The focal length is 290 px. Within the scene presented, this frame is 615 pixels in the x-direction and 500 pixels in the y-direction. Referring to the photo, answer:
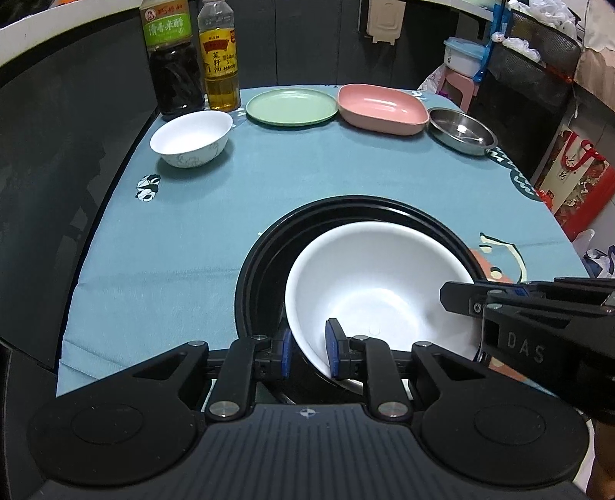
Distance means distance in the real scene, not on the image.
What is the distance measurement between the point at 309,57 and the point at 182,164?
1.440 m

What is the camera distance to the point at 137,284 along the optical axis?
0.749 feet

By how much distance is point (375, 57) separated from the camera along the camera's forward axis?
1.340m

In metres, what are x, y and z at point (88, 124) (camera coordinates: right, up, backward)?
(-0.391, 0.240, -0.363)

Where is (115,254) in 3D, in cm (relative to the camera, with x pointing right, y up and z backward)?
(-19.5, 0.4, -24.8)

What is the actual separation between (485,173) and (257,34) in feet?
4.708

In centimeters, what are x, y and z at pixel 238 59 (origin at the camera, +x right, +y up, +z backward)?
(-37.2, 108.0, -127.2)

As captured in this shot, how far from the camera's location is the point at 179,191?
11.87 inches

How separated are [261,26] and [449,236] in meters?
1.552

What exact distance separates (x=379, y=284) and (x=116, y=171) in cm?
56.3

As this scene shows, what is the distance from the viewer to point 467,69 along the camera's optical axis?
2.897 feet

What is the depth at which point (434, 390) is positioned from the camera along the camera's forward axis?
2.69 inches

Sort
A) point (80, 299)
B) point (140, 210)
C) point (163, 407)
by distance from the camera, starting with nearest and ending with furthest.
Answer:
point (163, 407) → point (80, 299) → point (140, 210)

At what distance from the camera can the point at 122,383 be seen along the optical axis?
6.1cm

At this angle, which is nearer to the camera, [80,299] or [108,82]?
[80,299]

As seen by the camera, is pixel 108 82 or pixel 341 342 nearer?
pixel 341 342

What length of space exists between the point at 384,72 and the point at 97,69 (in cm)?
157.1

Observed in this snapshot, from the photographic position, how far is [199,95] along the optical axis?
0.405m

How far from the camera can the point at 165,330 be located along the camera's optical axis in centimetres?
20.4

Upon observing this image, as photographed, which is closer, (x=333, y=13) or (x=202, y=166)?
(x=202, y=166)

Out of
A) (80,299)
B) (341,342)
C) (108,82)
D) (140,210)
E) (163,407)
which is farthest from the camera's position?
(108,82)

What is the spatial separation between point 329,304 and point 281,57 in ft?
5.247

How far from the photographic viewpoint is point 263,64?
4.330 ft
